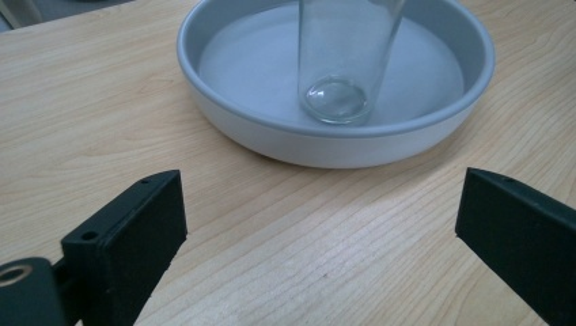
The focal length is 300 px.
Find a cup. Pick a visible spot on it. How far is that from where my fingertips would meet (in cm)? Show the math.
Where the fingertips would meet: at (314, 180), depth ≈ 11.2 cm
Cup: at (348, 27), depth ≈ 15.5 cm
Ahead = object depth − fingertip depth = 15.5 − 11.2 = 4.3 cm
Right of the fingertips ≈ 2.2 cm
Down from the fingertips ≈ -7.8 cm
Straight-line distance = √(ahead² + right² + down²) = √(4.3² + 2.2² + (-7.8)²) = 9.2 cm
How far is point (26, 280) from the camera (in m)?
0.05
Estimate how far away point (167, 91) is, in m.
0.26
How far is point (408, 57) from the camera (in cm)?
27.0
